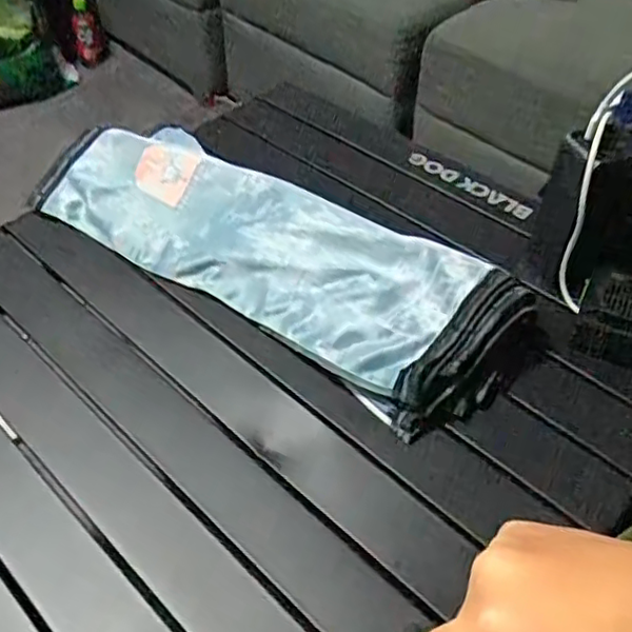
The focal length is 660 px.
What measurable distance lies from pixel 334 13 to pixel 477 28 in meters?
0.297

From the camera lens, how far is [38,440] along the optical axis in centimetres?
48.9

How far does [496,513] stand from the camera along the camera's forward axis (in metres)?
0.454

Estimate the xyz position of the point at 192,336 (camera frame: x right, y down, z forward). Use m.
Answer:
(-0.107, 0.018, 0.566)

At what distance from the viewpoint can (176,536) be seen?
438 mm

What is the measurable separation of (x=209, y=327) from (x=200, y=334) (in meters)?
0.010

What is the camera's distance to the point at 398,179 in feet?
2.351

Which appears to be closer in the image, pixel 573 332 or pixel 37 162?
pixel 573 332

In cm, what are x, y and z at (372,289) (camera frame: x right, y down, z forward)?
(4.6, -2.2, 54.6)

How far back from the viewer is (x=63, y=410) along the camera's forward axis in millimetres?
510

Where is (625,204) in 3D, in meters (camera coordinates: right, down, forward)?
(0.249, -0.089, 0.541)

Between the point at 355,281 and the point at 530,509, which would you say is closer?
the point at 530,509

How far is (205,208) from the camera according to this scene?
64.6 cm

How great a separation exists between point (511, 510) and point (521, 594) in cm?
24.6

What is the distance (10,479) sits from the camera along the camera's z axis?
18.34 inches

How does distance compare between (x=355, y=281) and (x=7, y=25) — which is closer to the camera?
(x=355, y=281)

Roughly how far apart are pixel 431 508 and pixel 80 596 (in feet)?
0.785

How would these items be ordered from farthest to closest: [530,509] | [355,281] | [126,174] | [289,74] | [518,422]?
[289,74], [126,174], [355,281], [518,422], [530,509]

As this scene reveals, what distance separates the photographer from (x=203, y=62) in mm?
1559

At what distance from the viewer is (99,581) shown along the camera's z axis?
41.7cm

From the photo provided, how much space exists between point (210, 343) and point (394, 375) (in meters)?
0.163

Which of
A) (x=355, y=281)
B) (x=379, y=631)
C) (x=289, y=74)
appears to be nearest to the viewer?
(x=379, y=631)

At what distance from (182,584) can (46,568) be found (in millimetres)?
92
